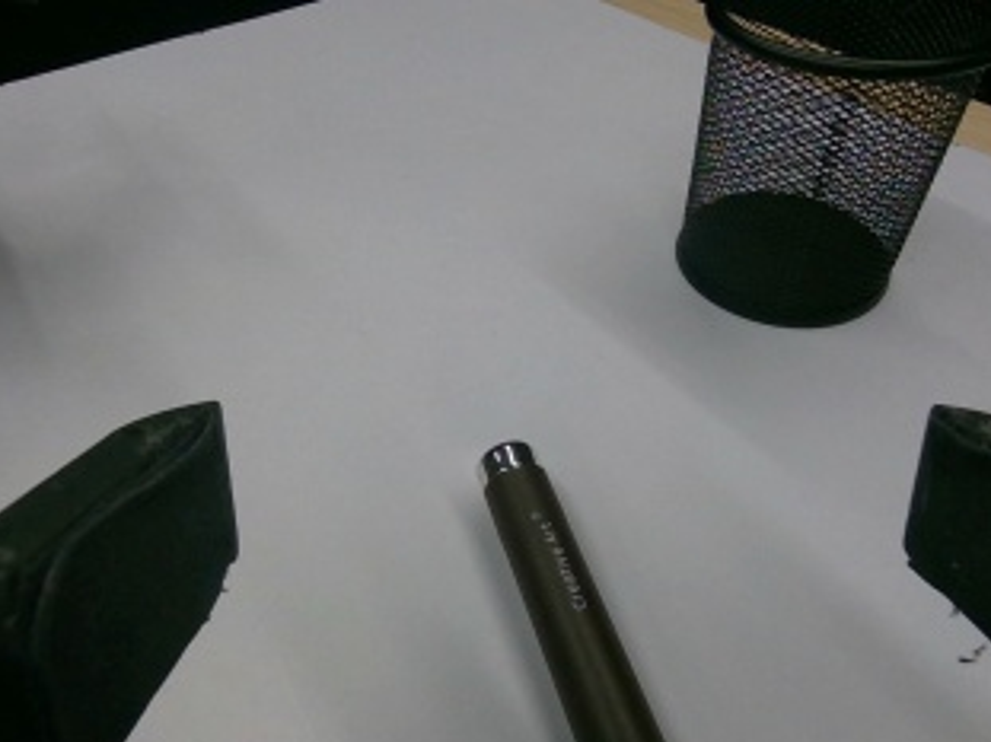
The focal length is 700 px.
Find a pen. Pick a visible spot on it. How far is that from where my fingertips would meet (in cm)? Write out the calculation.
Where the fingertips would meet: pixel (563, 421), depth ~ 11.2 cm
Pen: pixel (616, 727), depth ~ 15.1 cm
Ahead = object depth - fingertip depth = 15.1 - 11.2 = 3.9 cm
Right of the fingertips ~ 1.5 cm
Down from the fingertips ~ 7.0 cm
Distance = sqrt(ahead**2 + right**2 + down**2) = sqrt(3.9**2 + 1.5**2 + 7.0**2) = 8.2 cm
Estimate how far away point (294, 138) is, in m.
0.37
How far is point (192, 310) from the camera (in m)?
0.28
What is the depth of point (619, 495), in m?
0.21
